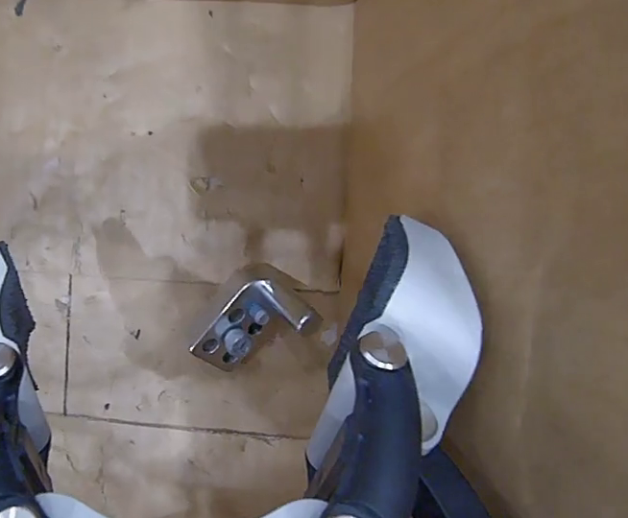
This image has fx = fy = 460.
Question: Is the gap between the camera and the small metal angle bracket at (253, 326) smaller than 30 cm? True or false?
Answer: True

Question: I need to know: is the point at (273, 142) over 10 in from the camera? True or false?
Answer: False

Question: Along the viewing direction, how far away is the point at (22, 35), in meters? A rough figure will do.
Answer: About 0.16 m

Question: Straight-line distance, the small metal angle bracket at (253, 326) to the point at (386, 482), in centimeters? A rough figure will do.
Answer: About 11 cm

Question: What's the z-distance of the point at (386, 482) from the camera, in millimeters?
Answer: About 71 mm

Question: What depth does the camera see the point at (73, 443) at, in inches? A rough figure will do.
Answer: About 7 in

